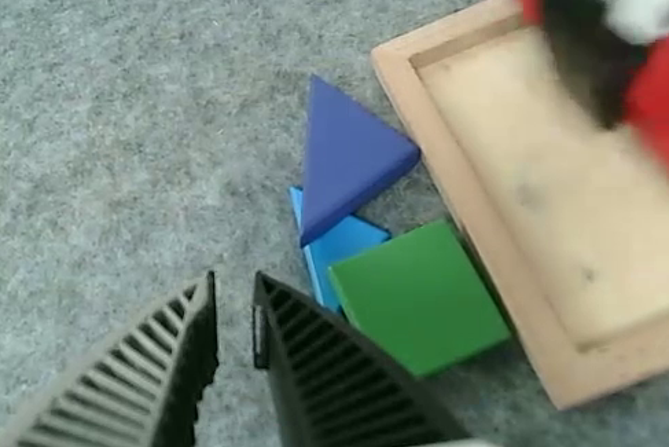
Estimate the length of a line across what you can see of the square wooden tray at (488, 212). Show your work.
Real size ≈ 12.6 cm
Opposite edges: (471, 6), (666, 370)
Size in pixels = √((666 − 471)² + (370 − 6)²) = 413 px
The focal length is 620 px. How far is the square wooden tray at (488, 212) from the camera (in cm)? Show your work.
Depth = focal length × real size / size in pixels = 620 × 12.6 / 413 = 18.9 cm
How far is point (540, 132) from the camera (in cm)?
18.8
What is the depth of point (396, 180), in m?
0.19
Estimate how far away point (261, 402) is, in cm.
16.9
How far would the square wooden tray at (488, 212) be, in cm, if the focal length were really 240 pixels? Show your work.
Depth = focal length × real size / size in pixels = 240 × 12.6 / 413 = 7.3 cm
